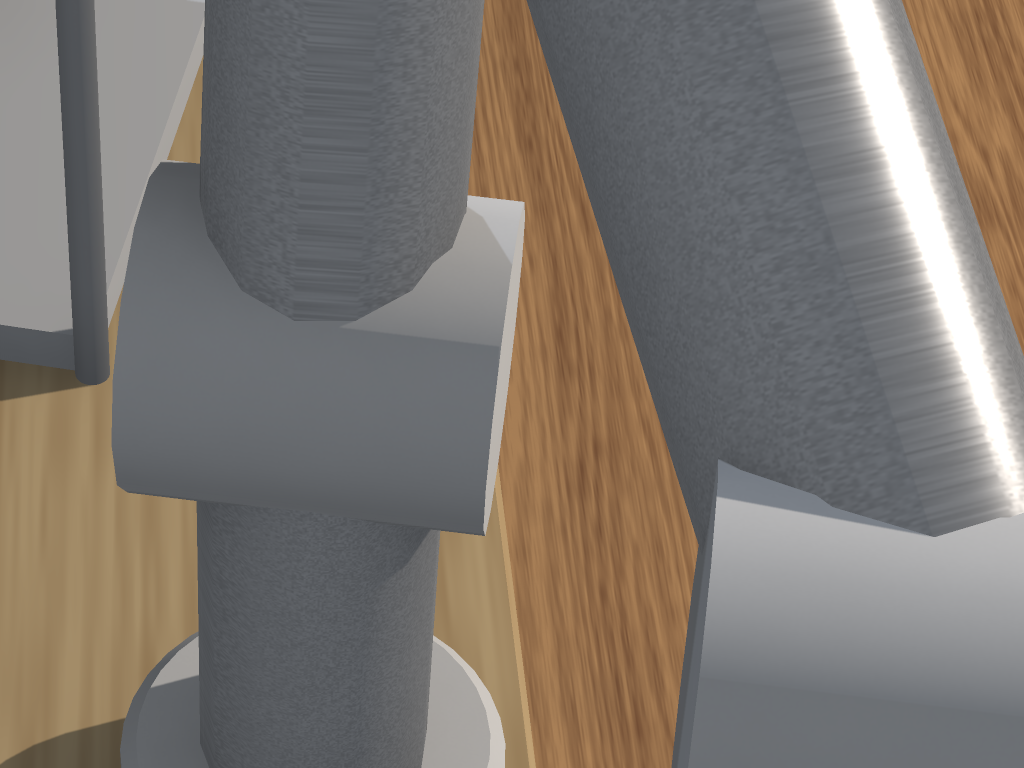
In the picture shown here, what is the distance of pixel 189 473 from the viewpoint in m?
0.647

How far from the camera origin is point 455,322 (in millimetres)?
630

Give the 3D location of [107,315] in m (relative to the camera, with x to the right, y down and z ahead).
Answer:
(-0.117, -0.020, 0.880)

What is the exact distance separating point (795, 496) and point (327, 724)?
29.0 cm

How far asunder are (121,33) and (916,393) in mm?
583

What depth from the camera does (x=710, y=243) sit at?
455 mm

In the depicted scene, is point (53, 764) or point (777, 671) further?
point (53, 764)

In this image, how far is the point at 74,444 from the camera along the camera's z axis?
34.46 inches

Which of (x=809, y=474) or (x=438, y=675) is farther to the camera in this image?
(x=438, y=675)

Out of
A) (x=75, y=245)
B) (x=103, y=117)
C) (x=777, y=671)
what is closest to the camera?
(x=777, y=671)

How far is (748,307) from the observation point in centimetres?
45.2

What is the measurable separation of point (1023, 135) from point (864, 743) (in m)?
1.680

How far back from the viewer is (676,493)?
1809 mm

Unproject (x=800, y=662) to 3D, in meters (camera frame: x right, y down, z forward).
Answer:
(0.041, 0.039, 0.429)

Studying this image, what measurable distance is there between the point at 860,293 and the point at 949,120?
165.2cm

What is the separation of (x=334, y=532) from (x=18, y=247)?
277 millimetres

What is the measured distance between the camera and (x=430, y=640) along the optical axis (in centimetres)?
72.6

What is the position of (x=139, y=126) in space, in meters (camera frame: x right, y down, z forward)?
(-0.117, -0.081, 0.955)

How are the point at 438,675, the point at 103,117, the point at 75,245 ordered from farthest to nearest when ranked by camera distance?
the point at 103,117, the point at 75,245, the point at 438,675

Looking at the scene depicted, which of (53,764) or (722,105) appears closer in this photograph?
(722,105)

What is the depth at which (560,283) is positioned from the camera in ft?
6.343

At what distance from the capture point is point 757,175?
453mm

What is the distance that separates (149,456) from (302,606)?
61 mm
